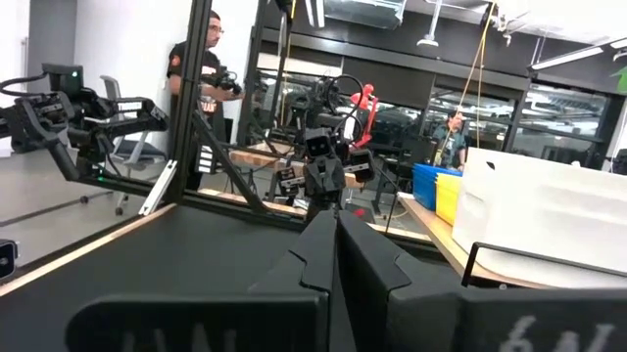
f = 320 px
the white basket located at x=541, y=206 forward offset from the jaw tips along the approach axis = 0.185 m.
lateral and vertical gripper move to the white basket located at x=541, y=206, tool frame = 0.215 m to the right, 0.082 m down.
